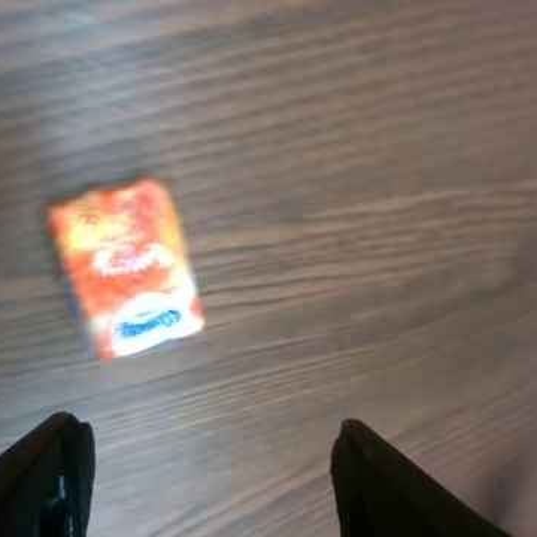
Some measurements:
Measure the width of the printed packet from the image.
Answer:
approx. 2.0in
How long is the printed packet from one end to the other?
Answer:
approx. 2.9in
